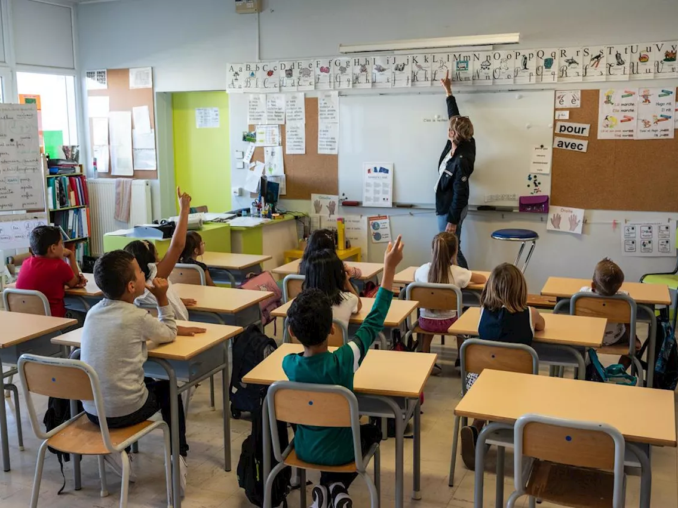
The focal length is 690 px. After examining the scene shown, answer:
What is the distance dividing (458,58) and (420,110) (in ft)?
1.97

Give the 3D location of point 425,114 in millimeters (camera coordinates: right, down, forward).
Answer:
(839, -1363, 6773)

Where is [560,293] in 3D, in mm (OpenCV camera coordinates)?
(1352, 245, 4259)

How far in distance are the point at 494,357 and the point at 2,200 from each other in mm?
5192

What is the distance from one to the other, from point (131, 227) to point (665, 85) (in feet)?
19.8

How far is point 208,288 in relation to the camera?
4330mm

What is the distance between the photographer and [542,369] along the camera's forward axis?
488cm

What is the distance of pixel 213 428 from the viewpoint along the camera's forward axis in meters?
3.91

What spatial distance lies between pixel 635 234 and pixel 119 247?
4.48 m

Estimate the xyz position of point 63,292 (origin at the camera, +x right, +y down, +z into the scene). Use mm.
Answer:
(-1673, 236, 4190)

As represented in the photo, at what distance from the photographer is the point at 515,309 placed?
10.6 ft

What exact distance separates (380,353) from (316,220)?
4.53m

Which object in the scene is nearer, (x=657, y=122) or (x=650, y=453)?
(x=650, y=453)

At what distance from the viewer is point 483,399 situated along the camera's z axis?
7.94ft

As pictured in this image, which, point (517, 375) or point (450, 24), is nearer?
point (517, 375)

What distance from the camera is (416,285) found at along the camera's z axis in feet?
13.8

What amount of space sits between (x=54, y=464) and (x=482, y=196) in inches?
179

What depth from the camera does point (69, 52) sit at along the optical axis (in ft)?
27.5

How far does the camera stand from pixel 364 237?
729cm

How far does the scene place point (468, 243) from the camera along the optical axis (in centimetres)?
682

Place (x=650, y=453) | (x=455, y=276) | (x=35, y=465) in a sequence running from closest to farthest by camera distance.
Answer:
(x=650, y=453) → (x=35, y=465) → (x=455, y=276)

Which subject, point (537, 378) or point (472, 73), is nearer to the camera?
point (537, 378)

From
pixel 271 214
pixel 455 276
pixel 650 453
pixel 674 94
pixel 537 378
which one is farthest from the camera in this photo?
pixel 271 214
